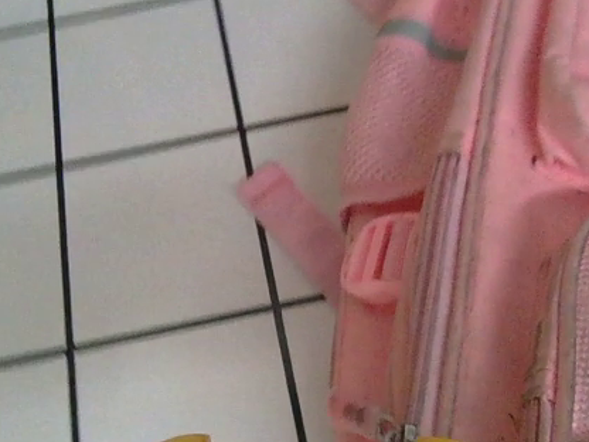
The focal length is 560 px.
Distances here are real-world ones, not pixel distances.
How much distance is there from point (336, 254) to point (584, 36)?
0.136 metres

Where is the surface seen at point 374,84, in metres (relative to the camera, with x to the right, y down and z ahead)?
(0.035, -0.058, 0.245)

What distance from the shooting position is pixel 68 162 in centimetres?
30.4

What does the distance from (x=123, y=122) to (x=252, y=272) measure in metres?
0.115

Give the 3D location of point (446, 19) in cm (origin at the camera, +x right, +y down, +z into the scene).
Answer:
(6.7, -8.9, 25.3)

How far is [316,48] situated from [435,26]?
88 millimetres

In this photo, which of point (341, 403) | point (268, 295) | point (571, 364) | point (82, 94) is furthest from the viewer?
point (82, 94)

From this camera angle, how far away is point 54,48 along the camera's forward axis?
0.337 meters

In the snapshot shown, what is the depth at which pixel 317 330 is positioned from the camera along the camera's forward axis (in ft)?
0.845

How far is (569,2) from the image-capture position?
0.722 ft

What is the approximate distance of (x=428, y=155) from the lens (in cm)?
22.9

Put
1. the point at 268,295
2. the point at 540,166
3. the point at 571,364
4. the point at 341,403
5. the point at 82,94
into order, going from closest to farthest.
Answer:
the point at 571,364, the point at 540,166, the point at 341,403, the point at 268,295, the point at 82,94

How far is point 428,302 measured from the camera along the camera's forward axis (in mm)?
172

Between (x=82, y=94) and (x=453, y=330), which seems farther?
(x=82, y=94)

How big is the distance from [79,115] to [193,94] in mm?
64

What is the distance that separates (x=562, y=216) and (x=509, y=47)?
0.071 metres

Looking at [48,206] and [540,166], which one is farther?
[48,206]

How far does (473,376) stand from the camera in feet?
0.524

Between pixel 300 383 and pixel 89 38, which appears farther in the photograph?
pixel 89 38

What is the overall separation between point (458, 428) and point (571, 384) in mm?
33

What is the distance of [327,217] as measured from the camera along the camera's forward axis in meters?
0.280

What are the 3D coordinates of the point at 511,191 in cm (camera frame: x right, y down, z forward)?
(7.3, -1.0, 18.9)

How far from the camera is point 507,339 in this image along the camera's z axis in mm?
165
